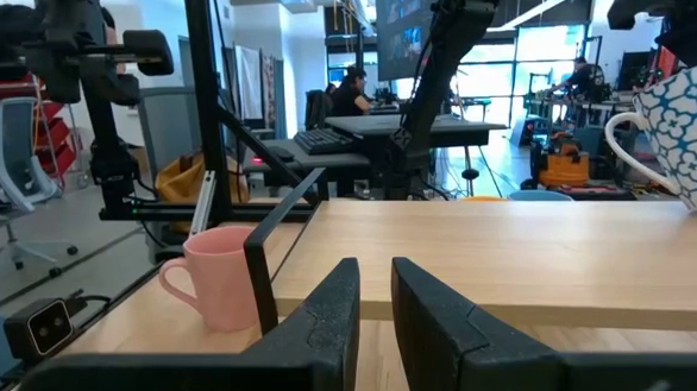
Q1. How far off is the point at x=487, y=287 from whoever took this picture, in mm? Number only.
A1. 221

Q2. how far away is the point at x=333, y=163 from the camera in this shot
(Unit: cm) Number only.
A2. 91.3

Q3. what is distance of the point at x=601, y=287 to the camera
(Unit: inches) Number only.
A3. 8.5

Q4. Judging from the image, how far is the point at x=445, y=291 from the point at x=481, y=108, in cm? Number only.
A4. 456.2

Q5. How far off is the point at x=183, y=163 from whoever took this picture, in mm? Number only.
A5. 1633

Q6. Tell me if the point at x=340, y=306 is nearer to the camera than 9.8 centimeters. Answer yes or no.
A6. Yes.

